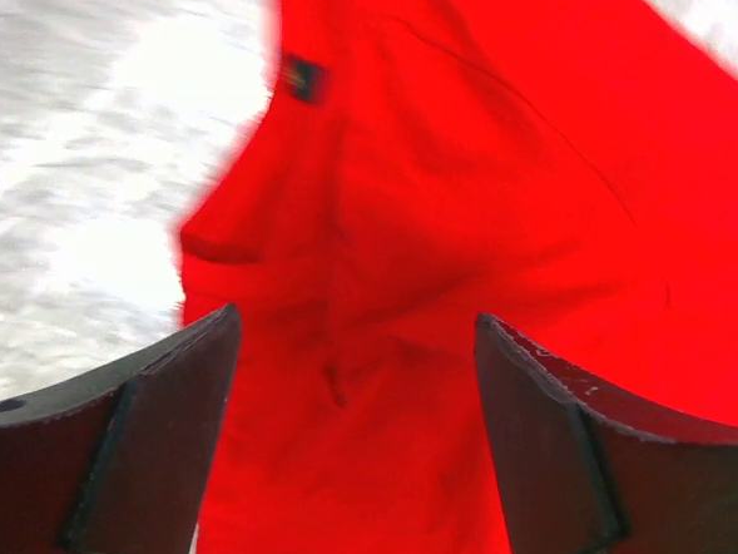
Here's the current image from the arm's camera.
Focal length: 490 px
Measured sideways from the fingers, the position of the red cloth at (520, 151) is 7.2 cm to the right.
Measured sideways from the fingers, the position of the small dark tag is 2.6 cm to the left.
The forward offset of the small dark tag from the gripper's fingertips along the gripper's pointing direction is 11.4 cm.
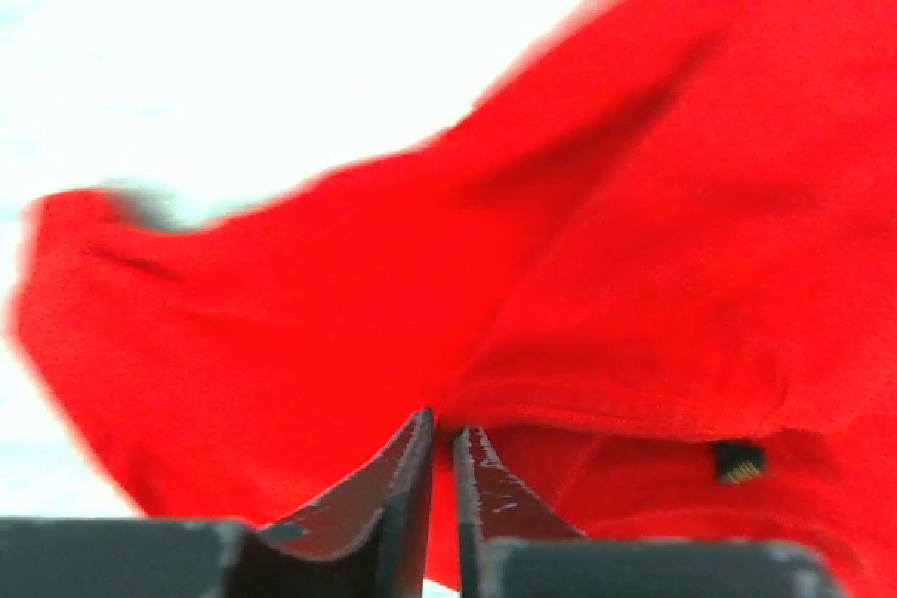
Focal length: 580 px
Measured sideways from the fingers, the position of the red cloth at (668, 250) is 6.5 cm to the right.
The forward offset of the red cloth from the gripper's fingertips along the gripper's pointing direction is 5.5 cm.
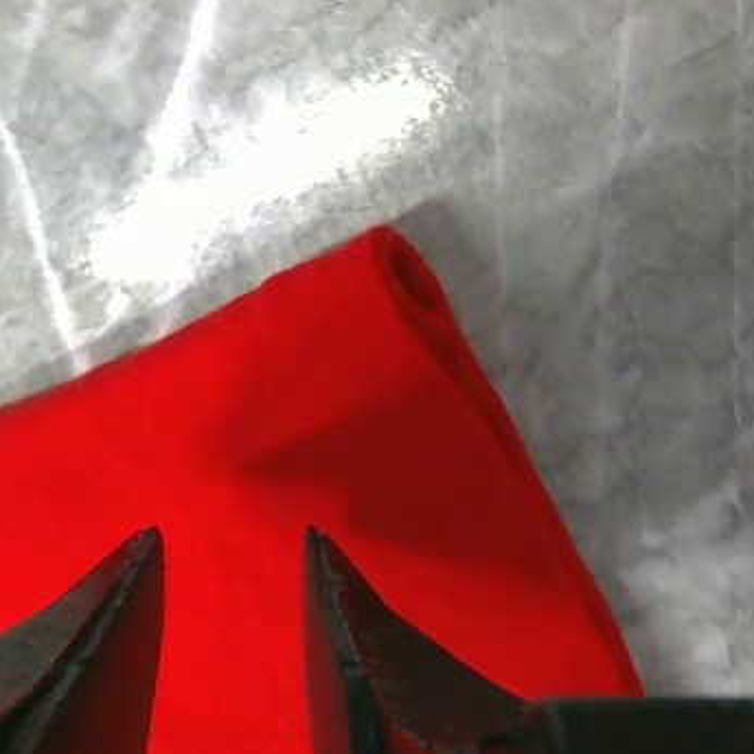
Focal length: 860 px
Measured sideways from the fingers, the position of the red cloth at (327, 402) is 1.7 cm to the right.
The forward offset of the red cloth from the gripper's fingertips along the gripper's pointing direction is 1.9 cm.
